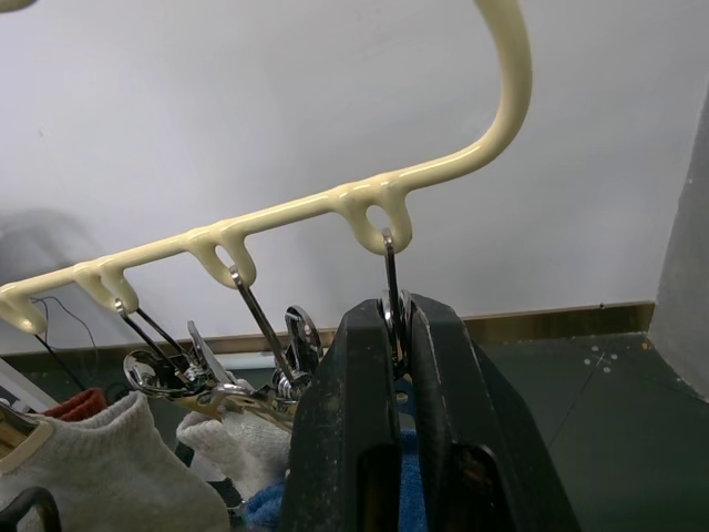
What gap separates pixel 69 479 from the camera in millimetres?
223

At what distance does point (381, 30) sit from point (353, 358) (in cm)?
66.2

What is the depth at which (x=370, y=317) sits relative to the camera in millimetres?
86

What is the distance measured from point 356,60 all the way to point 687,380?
859mm

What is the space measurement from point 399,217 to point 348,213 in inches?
0.53

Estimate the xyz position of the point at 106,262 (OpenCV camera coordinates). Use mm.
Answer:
(-82, -1, 141)

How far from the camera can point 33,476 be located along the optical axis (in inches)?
8.32

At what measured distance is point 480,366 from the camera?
7.3cm

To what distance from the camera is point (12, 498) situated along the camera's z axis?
203 millimetres

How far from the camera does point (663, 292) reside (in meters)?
0.859

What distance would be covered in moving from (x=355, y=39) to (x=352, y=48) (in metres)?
0.013

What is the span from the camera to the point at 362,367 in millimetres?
72

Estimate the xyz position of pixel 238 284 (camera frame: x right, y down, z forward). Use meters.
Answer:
(-0.038, 0.006, 0.139)

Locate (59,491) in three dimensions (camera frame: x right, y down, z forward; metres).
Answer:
(-0.153, 0.117, 0.220)

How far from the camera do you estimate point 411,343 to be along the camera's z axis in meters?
0.088

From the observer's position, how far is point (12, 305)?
0.532 ft
